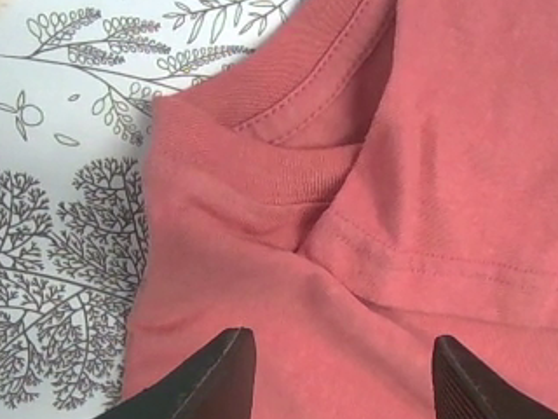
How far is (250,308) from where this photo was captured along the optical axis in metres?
0.216

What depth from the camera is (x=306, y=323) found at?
8.76 inches

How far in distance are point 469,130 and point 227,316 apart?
0.322 feet

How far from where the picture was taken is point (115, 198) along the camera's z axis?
0.205m

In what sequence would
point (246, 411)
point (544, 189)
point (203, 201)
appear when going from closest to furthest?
point (246, 411) < point (203, 201) < point (544, 189)

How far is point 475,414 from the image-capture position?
0.094 meters

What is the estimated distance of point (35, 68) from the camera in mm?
194

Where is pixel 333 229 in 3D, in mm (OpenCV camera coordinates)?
(17, 6, 211)

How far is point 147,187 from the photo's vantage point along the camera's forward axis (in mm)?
184

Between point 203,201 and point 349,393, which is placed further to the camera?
point 349,393

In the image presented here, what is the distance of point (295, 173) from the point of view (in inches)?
8.28

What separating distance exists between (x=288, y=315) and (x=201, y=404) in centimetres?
11.9

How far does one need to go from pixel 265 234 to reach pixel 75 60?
0.072 meters

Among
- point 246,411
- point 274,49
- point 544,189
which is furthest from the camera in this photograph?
point 544,189

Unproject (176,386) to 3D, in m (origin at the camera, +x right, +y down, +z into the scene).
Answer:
(-0.016, 0.028, 0.108)

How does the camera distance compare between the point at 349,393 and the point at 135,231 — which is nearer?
the point at 135,231

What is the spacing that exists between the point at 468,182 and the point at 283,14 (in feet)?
0.259

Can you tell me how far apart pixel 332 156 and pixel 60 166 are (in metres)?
0.079

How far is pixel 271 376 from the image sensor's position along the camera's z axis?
0.223 m

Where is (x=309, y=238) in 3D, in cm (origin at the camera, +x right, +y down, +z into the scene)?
(1.0, 0.9, 21.3)

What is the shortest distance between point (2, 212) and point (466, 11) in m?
0.149

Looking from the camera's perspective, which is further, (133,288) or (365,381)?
(365,381)

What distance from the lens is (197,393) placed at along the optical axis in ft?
0.344
